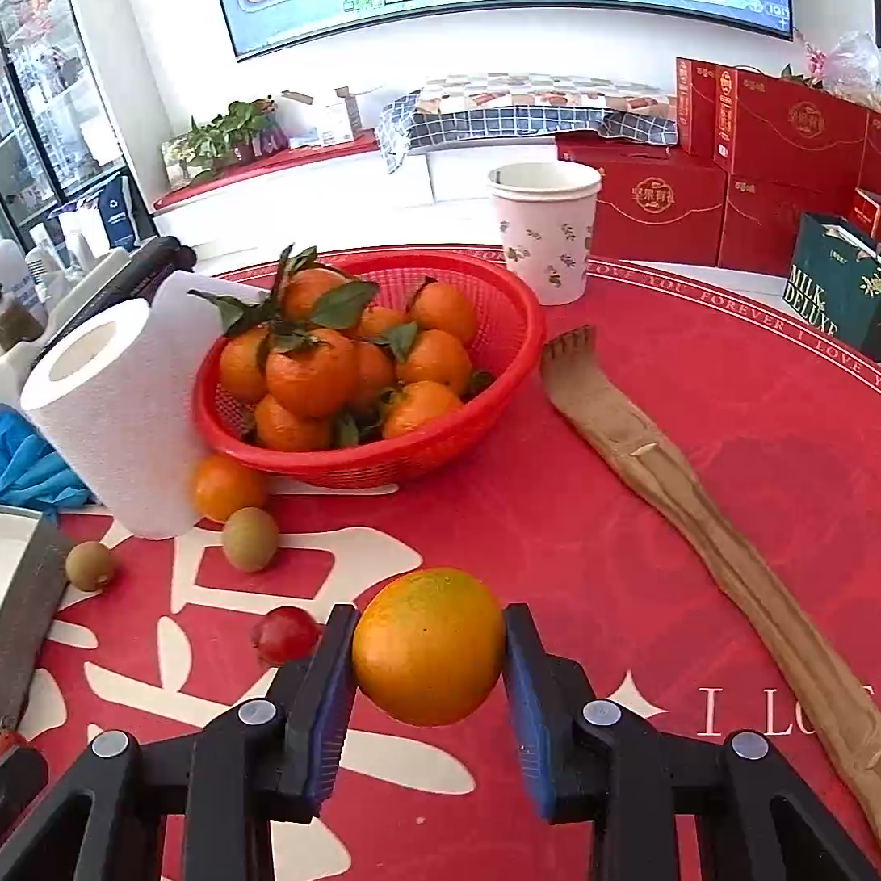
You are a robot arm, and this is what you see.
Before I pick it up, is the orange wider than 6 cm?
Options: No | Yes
No
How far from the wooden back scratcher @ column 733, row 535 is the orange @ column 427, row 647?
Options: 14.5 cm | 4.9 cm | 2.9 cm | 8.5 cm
14.5 cm
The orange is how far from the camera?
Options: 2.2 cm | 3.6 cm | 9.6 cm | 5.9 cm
9.6 cm
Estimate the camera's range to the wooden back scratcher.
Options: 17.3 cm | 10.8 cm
17.3 cm
